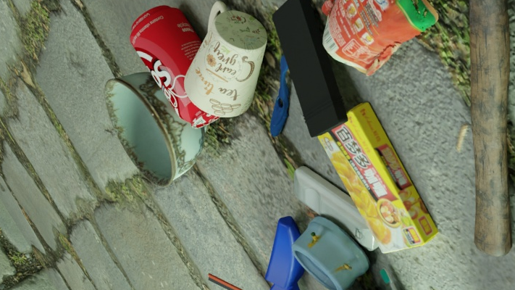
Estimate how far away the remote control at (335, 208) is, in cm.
77.0
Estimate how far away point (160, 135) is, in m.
0.86
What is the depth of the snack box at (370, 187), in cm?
68.4
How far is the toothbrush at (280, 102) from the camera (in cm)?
74.9
